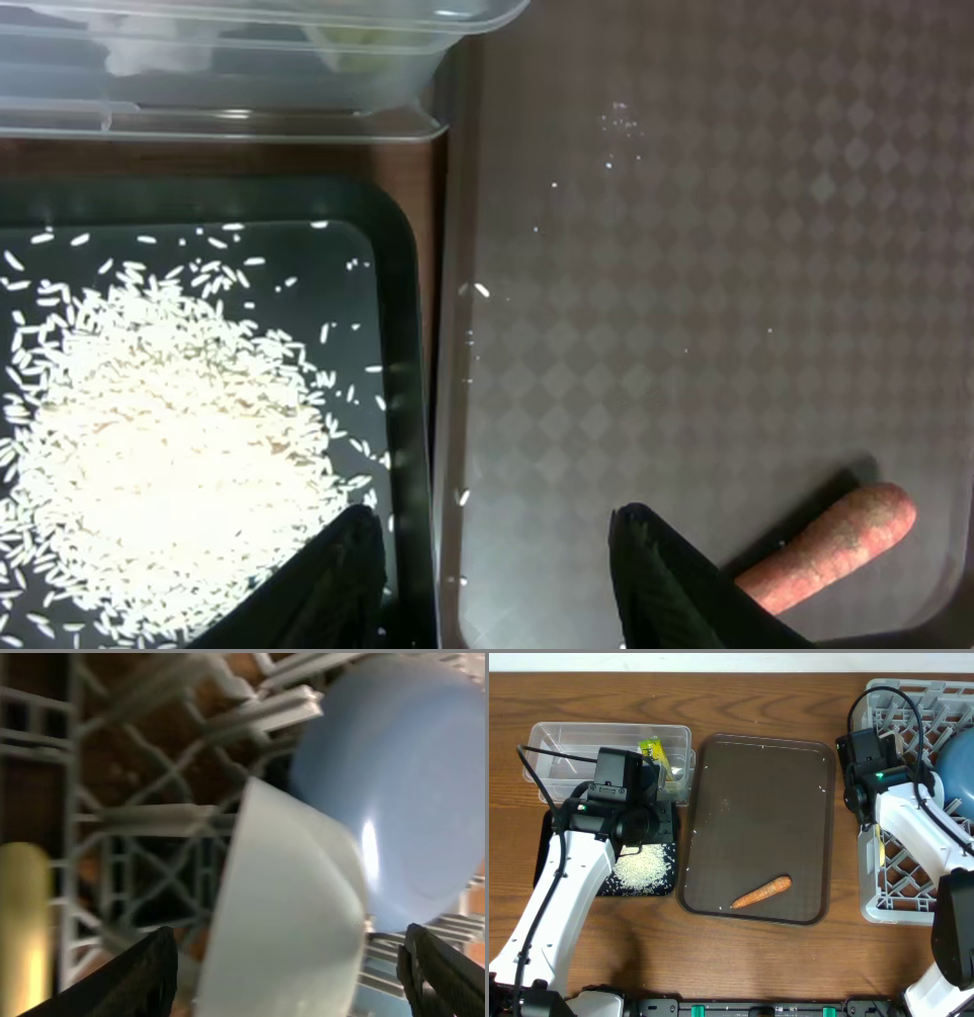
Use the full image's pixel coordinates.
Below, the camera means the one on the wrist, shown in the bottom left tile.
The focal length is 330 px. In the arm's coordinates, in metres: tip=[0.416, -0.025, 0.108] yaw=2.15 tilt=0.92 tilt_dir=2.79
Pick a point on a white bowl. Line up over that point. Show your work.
White bowl: pixel (287, 905)
Where the gripper would land: (283, 954)
Gap right in the picture ≈ -0.002 m
Gap up in the picture ≈ 0.015 m
Picture right, in the arm's axes = (cos(yaw), sin(yaw)) = (cos(2.15), sin(2.15)) = (-0.547, 0.837)
Picture up, in the arm's axes = (-sin(yaw), cos(yaw)) = (-0.837, -0.547)
Move = gap right * picture right + gap up * picture up = -0.002 * (-0.547, 0.837) + 0.015 * (-0.837, -0.547) = (-0.011, -0.010) m
New position = tip + move = (0.416, -0.025) + (-0.011, -0.010) = (0.405, -0.035) m
Length of the move = sqrt((-0.011)^2 + (-0.010)^2) = 0.015 m
Lined up before moving (within 0.02 m)? 0.015 < 0.02, so yes
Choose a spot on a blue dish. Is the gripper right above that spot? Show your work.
Blue dish: pixel (398, 784)
Where the gripper would land: (283, 954)
Gap right in the picture ≈ 0.101 m
Gap up in the picture ≈ 0.067 m
Picture right, in the arm's axes = (cos(yaw), sin(yaw)) = (cos(2.15), sin(2.15)) = (-0.547, 0.837)
Picture up, in the arm's axes = (-sin(yaw), cos(yaw)) = (-0.837, -0.547)
Move = gap right * picture right + gap up * picture up = 0.101 * (-0.547, 0.837) + 0.067 * (-0.837, -0.547) = (-0.111, 0.048) m
New position = tip + move = (0.416, -0.025) + (-0.111, 0.048) = (0.305, 0.023) m
Length of the move = sqrt((-0.111)^2 + 0.048^2) = 0.121 m
Lined up (within 0.02 m)? 0.121 >= 0.02, so no
